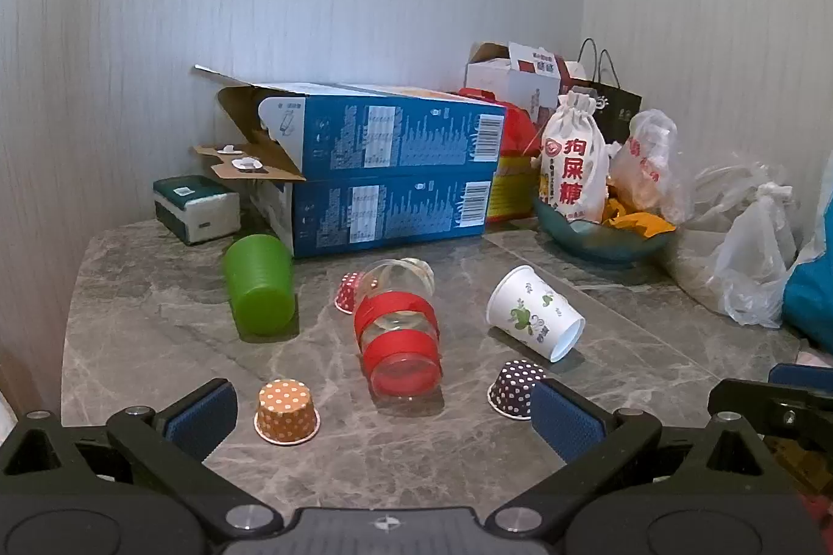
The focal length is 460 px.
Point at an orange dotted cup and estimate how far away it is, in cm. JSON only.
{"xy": [286, 420], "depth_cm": 29.1}
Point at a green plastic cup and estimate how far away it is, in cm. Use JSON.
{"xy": [259, 260], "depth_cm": 41.2}
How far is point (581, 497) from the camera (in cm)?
6.3
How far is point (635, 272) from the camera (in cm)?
60.8
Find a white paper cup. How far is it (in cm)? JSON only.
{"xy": [526, 307], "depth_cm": 39.8}
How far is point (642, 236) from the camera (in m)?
0.543
